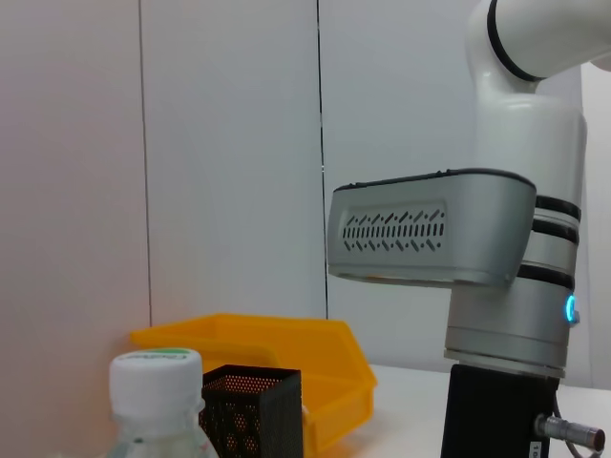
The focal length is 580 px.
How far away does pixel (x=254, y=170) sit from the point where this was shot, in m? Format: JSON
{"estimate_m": 0.840}
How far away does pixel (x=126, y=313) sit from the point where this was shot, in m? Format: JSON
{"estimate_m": 0.634}
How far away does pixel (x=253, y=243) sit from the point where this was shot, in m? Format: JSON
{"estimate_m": 0.834}
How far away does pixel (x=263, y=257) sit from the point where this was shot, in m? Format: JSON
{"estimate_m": 0.856}
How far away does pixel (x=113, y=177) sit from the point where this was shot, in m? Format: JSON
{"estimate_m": 0.623}
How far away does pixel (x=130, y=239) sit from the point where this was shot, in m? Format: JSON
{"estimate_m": 0.641}
